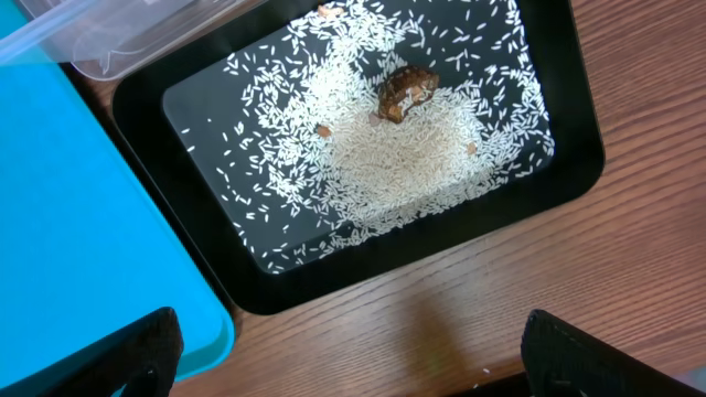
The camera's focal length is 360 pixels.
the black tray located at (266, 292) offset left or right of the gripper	69 mm to the left
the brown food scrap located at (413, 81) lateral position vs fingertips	39 mm to the right
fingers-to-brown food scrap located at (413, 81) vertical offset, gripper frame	44 mm up
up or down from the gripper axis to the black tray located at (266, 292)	down
